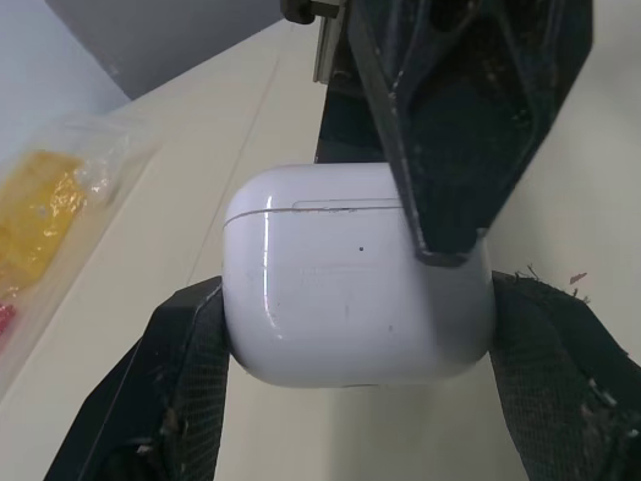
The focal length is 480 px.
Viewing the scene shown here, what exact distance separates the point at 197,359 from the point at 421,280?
39mm

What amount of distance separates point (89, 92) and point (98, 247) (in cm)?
51.6

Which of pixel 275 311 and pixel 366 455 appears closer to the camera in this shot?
pixel 275 311

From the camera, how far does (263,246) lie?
0.085 metres

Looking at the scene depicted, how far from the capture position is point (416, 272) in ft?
0.275

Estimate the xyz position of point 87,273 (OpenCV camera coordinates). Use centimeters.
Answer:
(-20.5, 2.9, 42.0)

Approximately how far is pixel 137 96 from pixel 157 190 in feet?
1.517

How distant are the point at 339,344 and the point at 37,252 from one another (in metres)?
0.470

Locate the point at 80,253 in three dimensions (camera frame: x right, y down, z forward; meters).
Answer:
(-0.229, 0.013, 0.455)

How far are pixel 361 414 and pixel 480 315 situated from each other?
12.1cm

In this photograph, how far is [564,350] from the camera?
0.066m

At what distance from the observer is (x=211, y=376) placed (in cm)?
7.9

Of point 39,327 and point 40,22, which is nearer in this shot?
point 39,327

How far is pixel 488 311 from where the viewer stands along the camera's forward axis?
0.283 ft

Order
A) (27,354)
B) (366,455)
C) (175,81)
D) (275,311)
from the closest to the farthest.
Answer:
1. (275,311)
2. (366,455)
3. (27,354)
4. (175,81)

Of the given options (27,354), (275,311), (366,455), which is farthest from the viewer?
(27,354)

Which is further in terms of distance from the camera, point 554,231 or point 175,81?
point 175,81

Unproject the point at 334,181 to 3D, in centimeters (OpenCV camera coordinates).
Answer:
(0.3, -1.1, 8.9)

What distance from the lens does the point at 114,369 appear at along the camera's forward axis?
0.223ft

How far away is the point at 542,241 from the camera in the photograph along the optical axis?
8.03 inches

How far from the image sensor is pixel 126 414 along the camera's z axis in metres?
0.062

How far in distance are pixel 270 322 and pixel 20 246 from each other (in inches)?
18.17

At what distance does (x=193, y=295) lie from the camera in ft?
0.285
